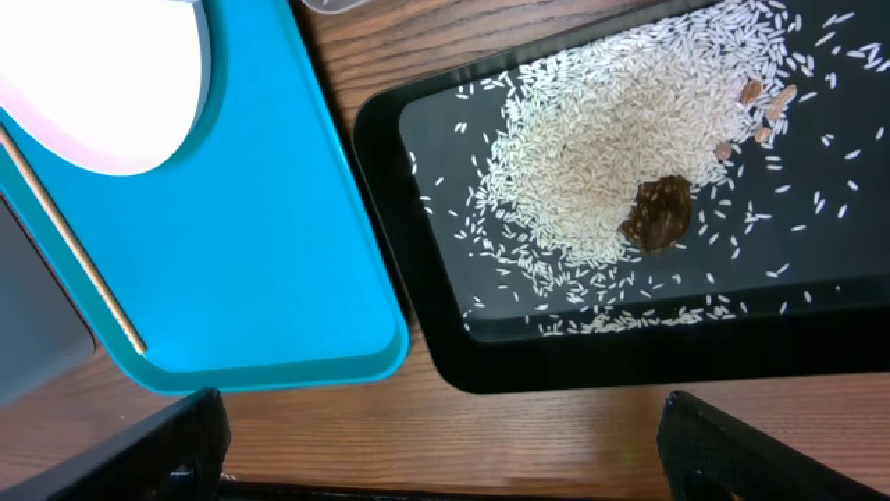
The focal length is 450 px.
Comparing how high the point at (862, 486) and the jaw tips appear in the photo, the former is lower.
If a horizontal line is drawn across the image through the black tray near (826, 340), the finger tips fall below it.
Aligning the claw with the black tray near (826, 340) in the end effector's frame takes 20.2 centimeters to the right and 7.0 centimeters down.
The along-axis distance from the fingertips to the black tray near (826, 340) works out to 12.4 centimeters.
